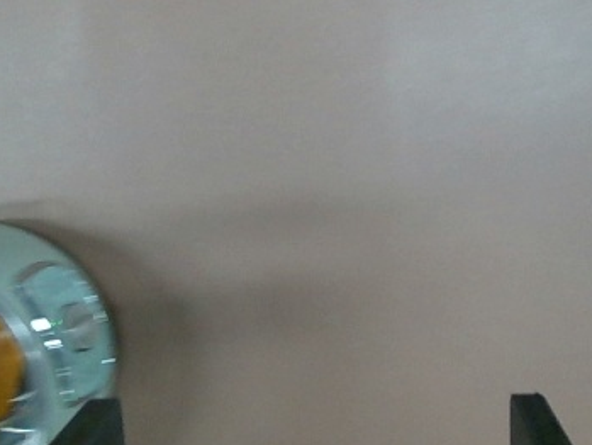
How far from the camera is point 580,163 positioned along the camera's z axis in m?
0.557

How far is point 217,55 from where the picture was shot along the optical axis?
23.51 inches

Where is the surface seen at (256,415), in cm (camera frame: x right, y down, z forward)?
(-3.5, 18.2, 65.0)

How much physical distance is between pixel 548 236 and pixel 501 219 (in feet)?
0.148

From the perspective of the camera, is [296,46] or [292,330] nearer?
[296,46]

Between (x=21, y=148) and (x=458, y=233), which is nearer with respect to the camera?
(x=458, y=233)

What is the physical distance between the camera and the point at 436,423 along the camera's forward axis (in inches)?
24.45

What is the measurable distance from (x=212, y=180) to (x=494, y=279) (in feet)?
0.898

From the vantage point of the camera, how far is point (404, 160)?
1.917 ft

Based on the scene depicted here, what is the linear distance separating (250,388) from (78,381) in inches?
6.25

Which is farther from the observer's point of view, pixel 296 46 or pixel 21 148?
pixel 21 148

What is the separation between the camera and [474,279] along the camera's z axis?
1.942 feet

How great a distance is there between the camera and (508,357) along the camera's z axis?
599mm

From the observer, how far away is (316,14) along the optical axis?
575 mm

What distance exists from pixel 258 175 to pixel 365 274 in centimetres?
13.4

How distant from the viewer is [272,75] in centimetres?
59.2

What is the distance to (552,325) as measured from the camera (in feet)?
1.925

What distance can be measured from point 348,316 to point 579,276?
0.700 feet

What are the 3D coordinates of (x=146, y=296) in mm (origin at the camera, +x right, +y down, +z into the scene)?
(-140, 69, 649)

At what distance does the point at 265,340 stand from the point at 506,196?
26.1 centimetres

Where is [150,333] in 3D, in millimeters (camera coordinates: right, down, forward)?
(-137, 104, 654)
